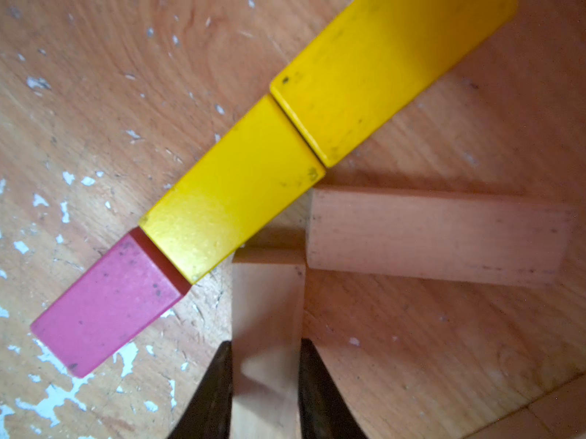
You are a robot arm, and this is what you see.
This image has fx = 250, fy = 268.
From the camera, how far is the magenta block near <104, 308>? Roughly is fine.
3in
How do the plain wood block near <267, 300> and point <536, 342> compare, which is closer to the camera?
the plain wood block near <267, 300>
From the camera, how far is point <237, 367>? Roughly is fine.
3in
Point <456, 239> — depth? Roughly is fine.
3in
Say whether point <353, 364> is located less than 2.4in from the camera that shot this. Answer yes or no.
no
In the actual world, the plain wood block near <267, 300> is how far from point <410, 63>? Roughly is fine.
3in
Which is further into the scene, point <152, 92> or point <494, 357>?
point <494, 357>
what's the real distance the magenta block near <104, 308> to point <536, 342>
Roughly is fine.
6in
